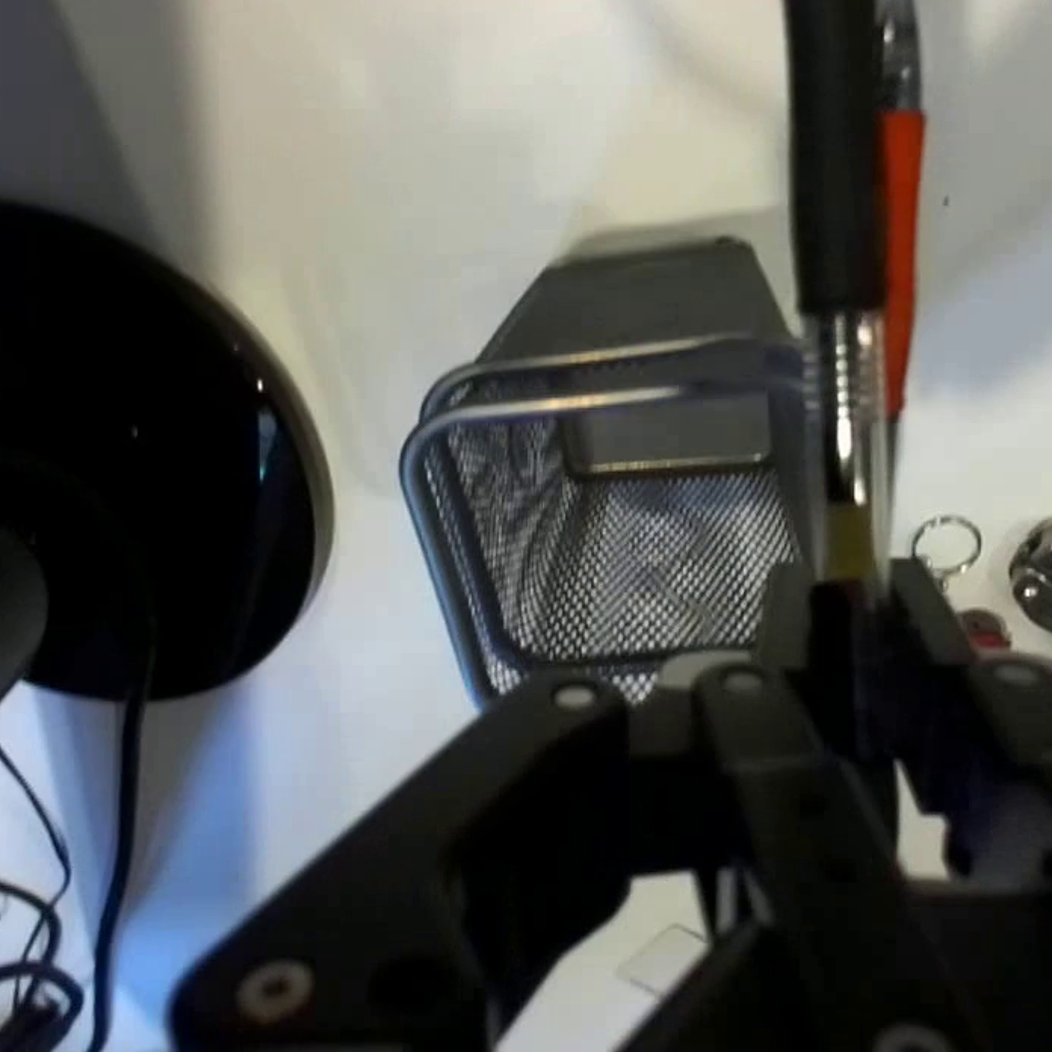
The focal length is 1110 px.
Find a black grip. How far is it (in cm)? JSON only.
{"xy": [835, 260], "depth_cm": 14.0}
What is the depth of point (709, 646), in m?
0.307
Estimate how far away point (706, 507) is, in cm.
35.0
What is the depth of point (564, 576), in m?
0.326
